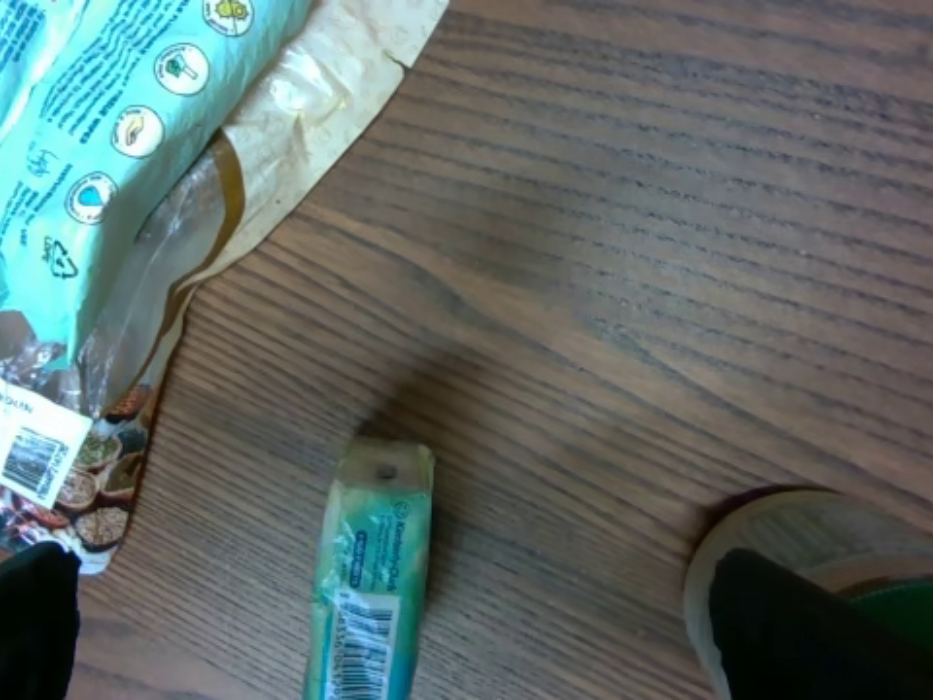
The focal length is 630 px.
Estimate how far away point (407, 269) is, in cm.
19.7
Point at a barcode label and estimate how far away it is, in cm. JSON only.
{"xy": [366, 623], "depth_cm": 15.3}
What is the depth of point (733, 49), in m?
0.177
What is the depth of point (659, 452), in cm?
18.9
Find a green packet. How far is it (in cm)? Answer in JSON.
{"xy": [380, 508], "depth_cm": 15.2}
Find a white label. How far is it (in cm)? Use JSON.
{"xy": [8, 430], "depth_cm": 18.4}
